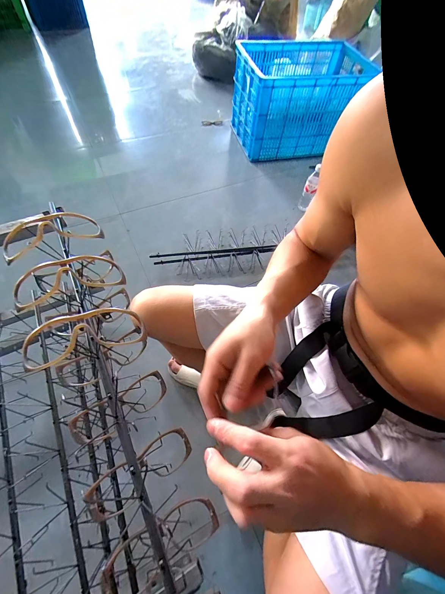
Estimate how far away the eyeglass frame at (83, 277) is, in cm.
34.8
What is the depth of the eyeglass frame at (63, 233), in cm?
37.8
